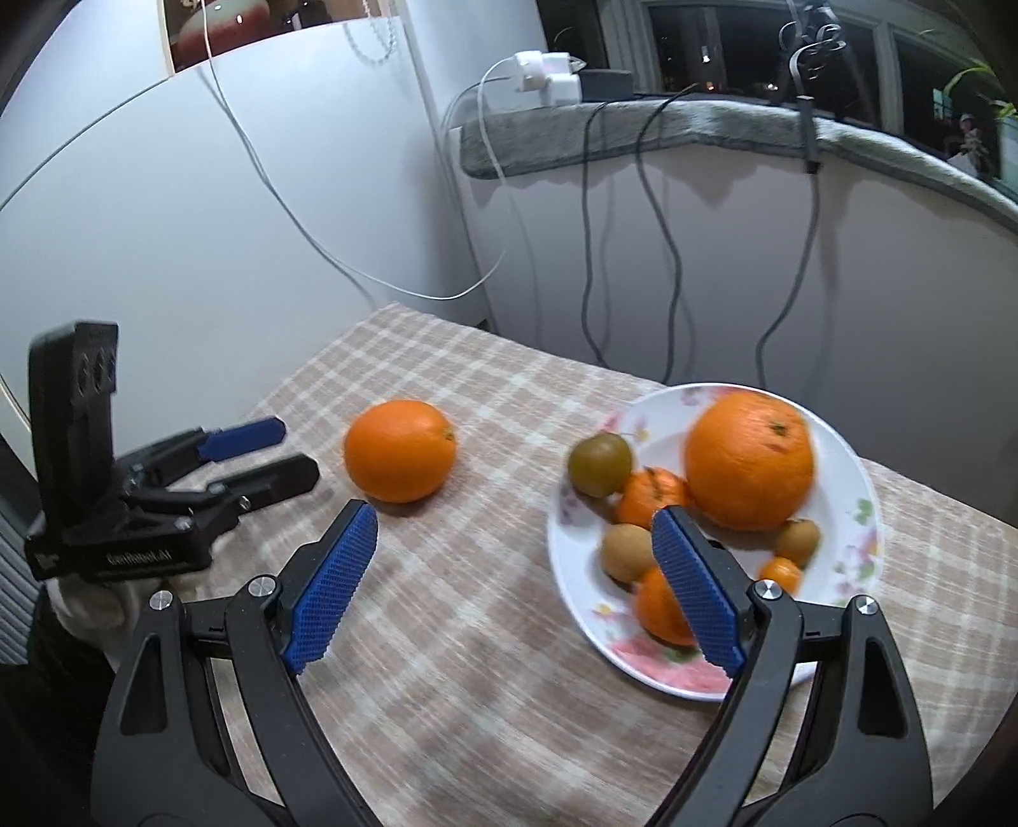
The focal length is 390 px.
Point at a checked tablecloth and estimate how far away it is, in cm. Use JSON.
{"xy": [445, 667], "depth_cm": 16.2}
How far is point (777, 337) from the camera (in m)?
0.345
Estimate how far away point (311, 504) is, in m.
0.258
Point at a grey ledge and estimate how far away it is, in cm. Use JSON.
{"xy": [631, 130], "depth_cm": 29.8}
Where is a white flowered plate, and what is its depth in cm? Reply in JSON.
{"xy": [846, 458], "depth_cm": 15.7}
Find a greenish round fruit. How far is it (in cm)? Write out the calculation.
Position in the image: (600, 464)
Opposite edges: (569, 480), (632, 452)
Span in the image = sqrt((632 - 569)^2 + (480 - 452)^2) = 69 px
Physical span: about 3.3 cm
Depth = focal length * physical span / span in the image = 390 * 3.3 / 69 = 18.7 cm
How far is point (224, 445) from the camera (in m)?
0.190
